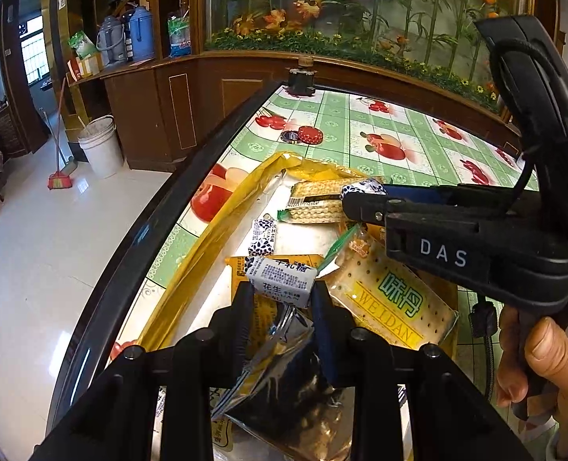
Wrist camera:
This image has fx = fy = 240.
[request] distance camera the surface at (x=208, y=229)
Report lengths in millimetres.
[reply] Roughly 164 mm from the viewpoint.
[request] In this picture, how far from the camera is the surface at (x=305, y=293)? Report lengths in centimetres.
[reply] Its depth is about 11.1 cm.
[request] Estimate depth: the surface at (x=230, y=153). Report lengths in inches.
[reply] Roughly 11.3 in from the viewpoint.
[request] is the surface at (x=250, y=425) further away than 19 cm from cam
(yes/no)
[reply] no
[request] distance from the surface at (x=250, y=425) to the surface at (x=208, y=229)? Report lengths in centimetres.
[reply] ~12.6 cm
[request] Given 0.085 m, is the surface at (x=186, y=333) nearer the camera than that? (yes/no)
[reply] no
